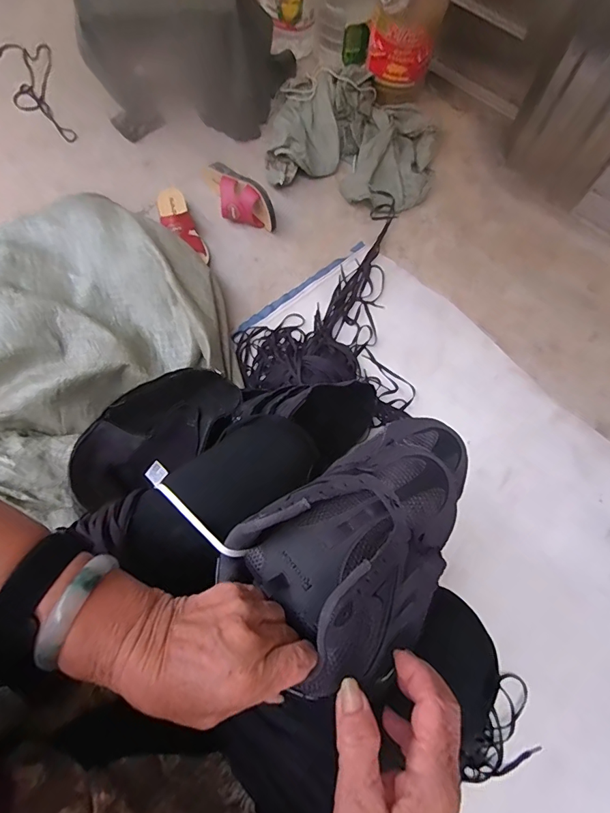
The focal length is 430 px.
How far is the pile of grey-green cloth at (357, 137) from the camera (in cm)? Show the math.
Edge pixels: (270, 140), (435, 139)
Real size: about 40.1 cm
Size in the image = sqrt((435 - 270)^2 + (140 - 139)^2) = 165 px
Depth = focal length * real size / size in the image = 430 * 40.1 / 165 = 104.5 cm
